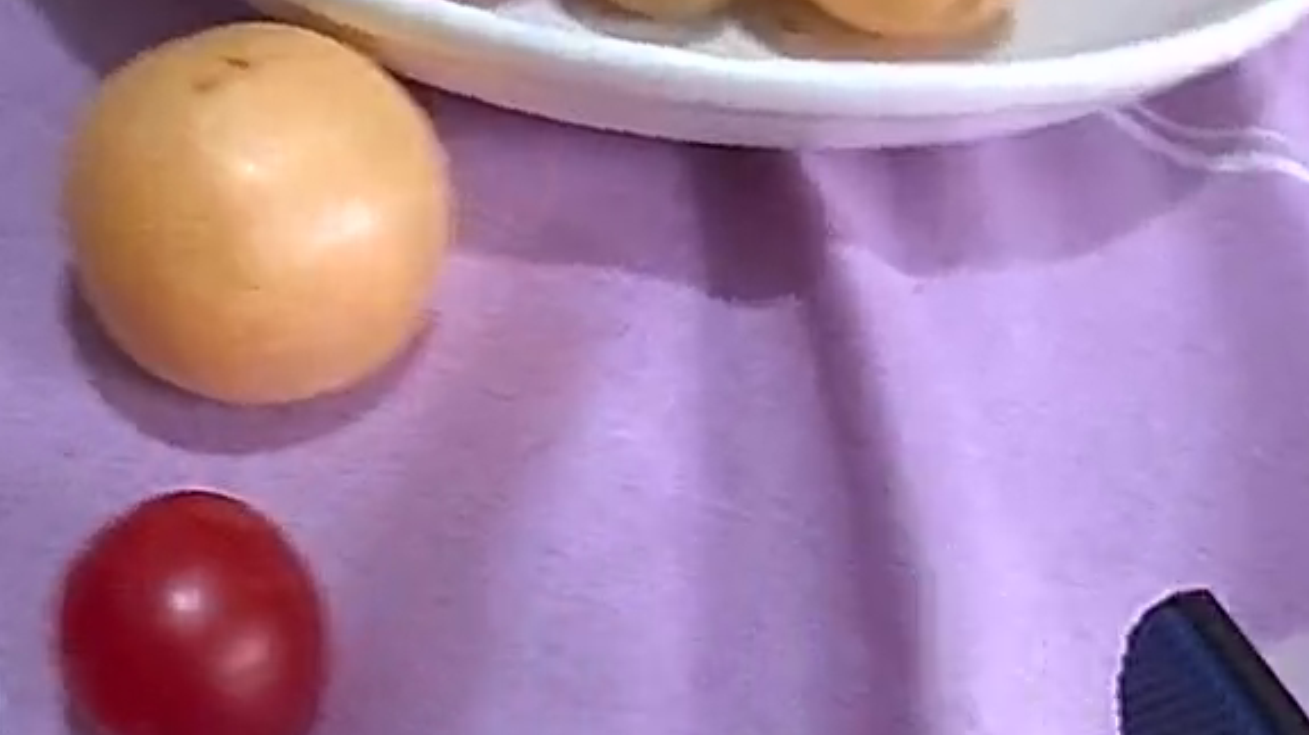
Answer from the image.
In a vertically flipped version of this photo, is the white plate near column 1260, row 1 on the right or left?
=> right
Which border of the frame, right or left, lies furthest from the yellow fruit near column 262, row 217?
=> right
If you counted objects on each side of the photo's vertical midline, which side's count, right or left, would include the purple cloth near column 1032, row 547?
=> right
